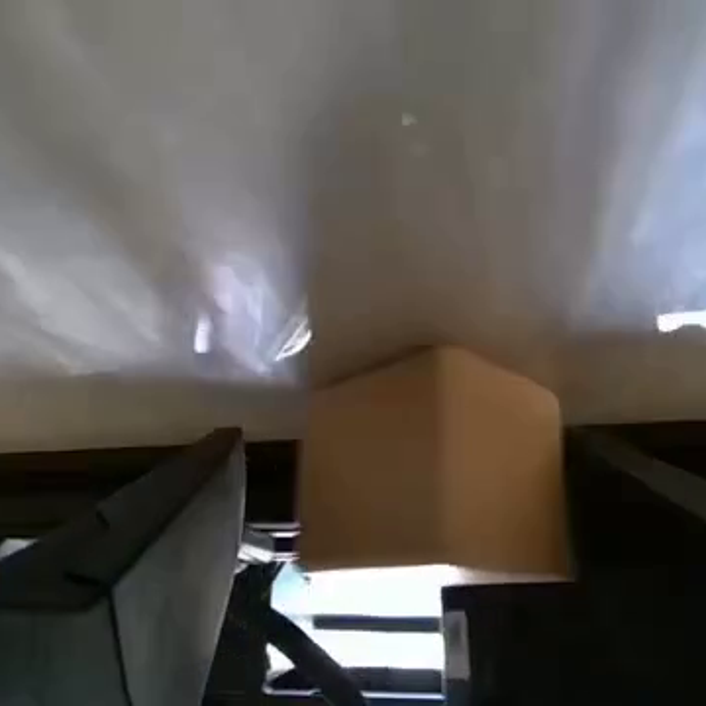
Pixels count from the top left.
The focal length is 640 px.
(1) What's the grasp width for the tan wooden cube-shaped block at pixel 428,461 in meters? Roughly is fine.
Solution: 0.03 m
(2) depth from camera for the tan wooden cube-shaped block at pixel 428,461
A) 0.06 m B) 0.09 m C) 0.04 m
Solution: B
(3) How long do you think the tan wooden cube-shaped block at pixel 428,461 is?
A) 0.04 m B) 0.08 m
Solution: A
